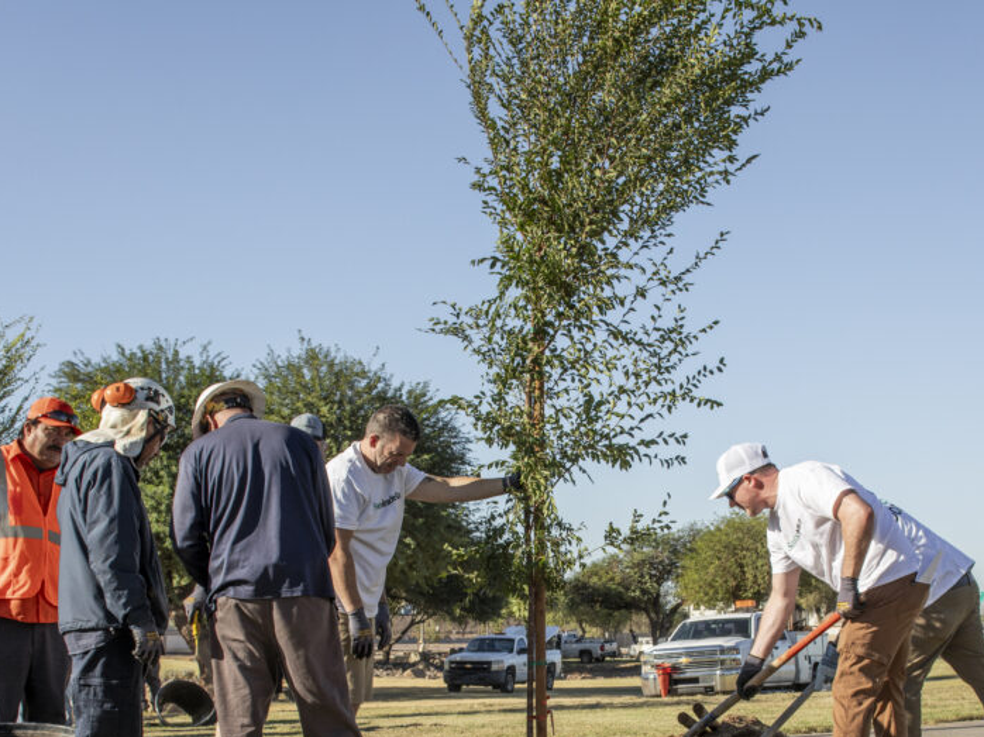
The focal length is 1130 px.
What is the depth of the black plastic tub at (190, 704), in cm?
680.1
